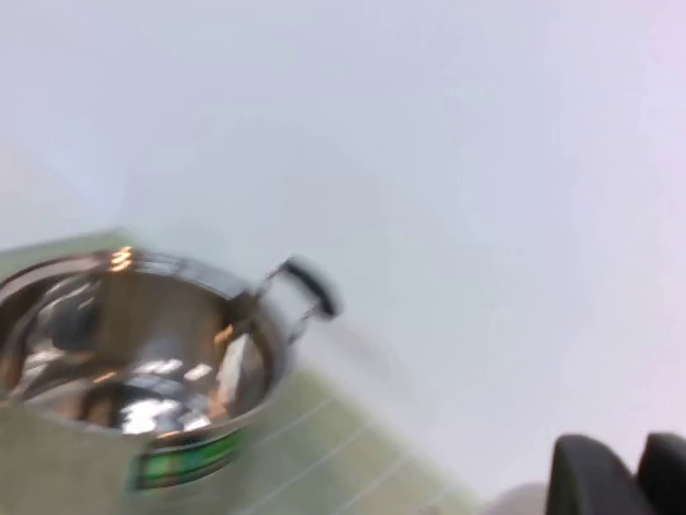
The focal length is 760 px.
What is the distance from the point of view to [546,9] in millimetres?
523

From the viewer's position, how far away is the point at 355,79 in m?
0.643

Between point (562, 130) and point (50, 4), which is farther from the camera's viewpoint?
point (50, 4)

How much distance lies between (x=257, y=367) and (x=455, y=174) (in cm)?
21.9

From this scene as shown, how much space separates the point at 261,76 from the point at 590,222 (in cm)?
32.8

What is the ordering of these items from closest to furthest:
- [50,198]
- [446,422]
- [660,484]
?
[660,484], [446,422], [50,198]

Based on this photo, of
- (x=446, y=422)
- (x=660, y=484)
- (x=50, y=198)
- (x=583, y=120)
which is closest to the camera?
(x=660, y=484)

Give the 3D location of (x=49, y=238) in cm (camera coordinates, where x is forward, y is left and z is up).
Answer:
(83.3, 32.1, 2.1)

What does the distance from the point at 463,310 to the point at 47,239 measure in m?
0.467

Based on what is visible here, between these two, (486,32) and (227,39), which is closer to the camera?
(486,32)

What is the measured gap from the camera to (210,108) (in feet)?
2.496

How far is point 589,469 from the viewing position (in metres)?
0.102

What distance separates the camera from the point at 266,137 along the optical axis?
28.60 inches

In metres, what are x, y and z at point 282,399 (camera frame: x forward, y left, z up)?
(0.713, 0.057, -0.134)

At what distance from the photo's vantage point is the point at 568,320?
0.584 meters

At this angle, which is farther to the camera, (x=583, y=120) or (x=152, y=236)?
(x=152, y=236)

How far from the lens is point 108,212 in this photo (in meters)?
0.912

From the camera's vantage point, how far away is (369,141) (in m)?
0.653

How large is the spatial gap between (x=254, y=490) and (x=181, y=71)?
1.371ft

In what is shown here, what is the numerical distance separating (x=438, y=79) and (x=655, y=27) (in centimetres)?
16.1

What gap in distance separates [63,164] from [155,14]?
0.882 feet

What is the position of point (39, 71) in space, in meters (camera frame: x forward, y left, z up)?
(0.916, 0.362, 0.222)

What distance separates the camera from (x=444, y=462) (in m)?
0.693
